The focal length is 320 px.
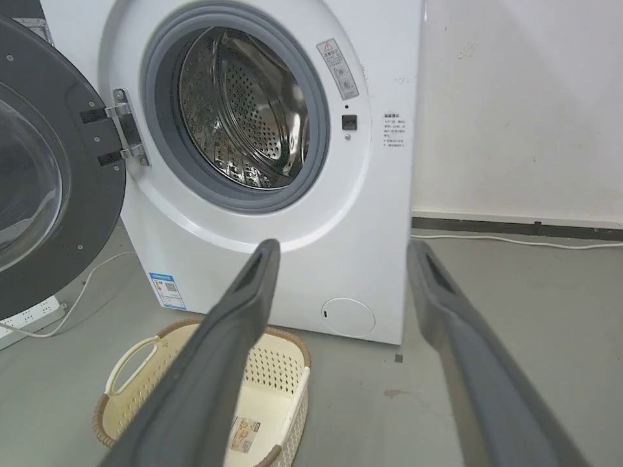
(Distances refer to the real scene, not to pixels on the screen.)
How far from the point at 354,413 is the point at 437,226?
70.4 cm

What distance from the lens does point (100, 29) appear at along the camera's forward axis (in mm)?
510

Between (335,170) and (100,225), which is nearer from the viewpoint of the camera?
(335,170)

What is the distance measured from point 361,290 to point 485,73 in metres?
0.682

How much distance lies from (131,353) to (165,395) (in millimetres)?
579

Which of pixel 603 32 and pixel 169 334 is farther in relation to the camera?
pixel 603 32

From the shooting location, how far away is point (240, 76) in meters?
0.769

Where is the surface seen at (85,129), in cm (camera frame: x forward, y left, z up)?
(53.6, 36.9, 17.1)

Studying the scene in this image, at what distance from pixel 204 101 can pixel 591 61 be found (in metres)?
0.935

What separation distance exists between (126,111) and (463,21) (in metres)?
0.806

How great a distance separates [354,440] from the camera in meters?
0.542

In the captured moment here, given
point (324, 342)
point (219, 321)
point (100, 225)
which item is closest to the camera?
point (219, 321)

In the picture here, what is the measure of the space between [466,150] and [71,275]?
100.8 cm

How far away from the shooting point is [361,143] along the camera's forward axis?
0.480 meters

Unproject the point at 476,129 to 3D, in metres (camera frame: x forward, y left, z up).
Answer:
(0.884, -0.478, 0.303)

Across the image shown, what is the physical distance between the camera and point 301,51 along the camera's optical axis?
0.448m

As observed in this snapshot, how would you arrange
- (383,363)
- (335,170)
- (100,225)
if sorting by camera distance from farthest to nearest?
(383,363) > (100,225) > (335,170)

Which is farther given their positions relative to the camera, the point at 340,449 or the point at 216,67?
the point at 216,67

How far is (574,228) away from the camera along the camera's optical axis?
3.045ft

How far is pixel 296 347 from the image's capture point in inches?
21.39

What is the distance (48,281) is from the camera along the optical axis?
1.839 feet

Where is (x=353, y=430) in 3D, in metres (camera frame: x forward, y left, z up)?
(0.557, -0.074, -0.348)

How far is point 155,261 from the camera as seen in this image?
0.754m
